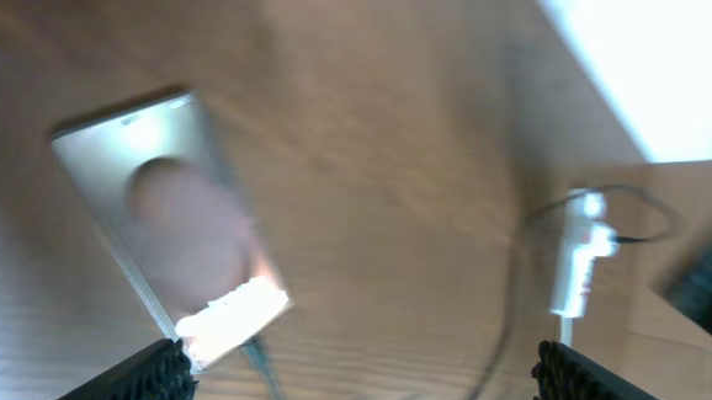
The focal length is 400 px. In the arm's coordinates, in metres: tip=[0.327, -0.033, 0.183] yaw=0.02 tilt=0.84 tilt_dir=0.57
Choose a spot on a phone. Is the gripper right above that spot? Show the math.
Phone: pixel (196, 264)
Where the gripper would land: (146, 265)
Gap right in the image: about 0.028 m
Gap up in the image: about -0.002 m
Image right, in the arm's axes = (cos(yaw), sin(yaw)) = (cos(0.02), sin(0.02)) = (1.000, 0.020)
Image up, in the arm's axes = (-sin(yaw), cos(yaw)) = (-0.020, 1.000)
Move = gap right * image right + gap up * image up = 0.028 * (1.000, 0.020) + (-0.002) * (-0.020, 1.000) = (0.028, -0.001) m
New position = tip + move = (0.327, -0.033) + (0.028, -0.001) = (0.355, -0.034) m
Length of the move = sqrt(0.028^2 + (-0.001)^2) = 0.028 m
Lined up (within 0.02 m)? 0.028 >= 0.02, so no
